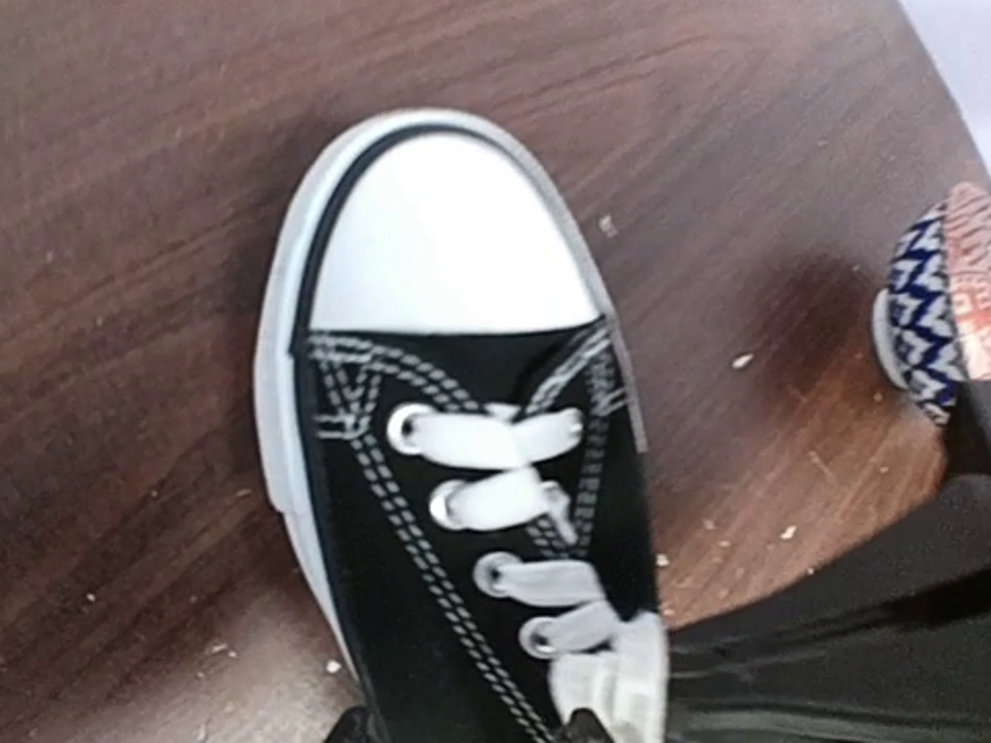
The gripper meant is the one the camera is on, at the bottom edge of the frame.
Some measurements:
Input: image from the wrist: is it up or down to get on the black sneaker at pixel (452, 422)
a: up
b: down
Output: a
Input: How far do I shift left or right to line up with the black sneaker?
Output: 4 mm left
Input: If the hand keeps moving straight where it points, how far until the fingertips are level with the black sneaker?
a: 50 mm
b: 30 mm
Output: a
